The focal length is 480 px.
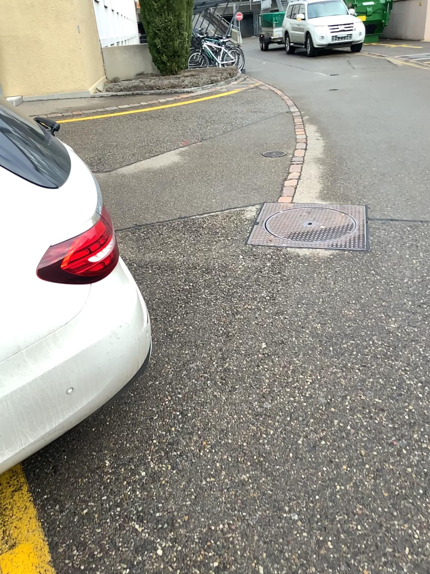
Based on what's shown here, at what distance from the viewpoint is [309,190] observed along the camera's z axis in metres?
4.23

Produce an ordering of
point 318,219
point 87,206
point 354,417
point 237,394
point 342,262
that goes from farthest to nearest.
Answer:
point 318,219 → point 342,262 → point 237,394 → point 354,417 → point 87,206

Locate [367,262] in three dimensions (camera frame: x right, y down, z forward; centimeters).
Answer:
(98, -12, 305)

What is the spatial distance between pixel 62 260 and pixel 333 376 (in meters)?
1.34

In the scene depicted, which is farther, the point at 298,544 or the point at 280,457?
the point at 280,457

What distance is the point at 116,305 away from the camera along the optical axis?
151 cm

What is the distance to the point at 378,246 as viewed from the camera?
10.6 feet

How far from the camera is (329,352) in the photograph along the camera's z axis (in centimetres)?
230

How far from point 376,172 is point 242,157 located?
4.46ft

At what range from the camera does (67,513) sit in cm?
163

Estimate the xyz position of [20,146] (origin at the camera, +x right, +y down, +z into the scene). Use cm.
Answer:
(-60, -42, 148)

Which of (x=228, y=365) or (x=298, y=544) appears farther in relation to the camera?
(x=228, y=365)

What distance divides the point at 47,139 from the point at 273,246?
1.94 meters

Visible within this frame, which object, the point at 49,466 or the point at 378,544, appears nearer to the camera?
the point at 378,544

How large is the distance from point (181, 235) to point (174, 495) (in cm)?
217

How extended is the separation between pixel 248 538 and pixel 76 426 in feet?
2.79

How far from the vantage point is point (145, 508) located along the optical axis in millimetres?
1627

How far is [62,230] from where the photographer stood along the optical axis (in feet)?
4.49

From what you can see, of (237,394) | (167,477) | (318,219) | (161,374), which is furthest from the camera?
(318,219)

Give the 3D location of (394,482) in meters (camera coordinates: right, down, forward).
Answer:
(0.63, 0.70, 1.66)

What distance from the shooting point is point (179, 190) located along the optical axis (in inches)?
170

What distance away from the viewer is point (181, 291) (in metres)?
2.84

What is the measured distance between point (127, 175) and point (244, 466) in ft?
11.6
